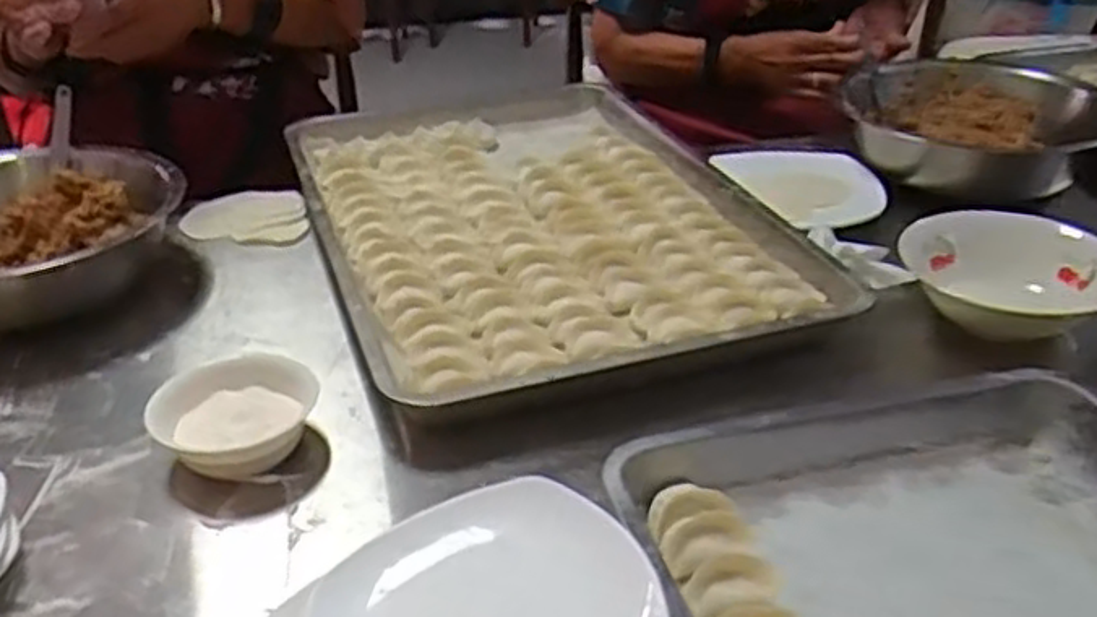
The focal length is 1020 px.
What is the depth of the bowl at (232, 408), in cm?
70.4
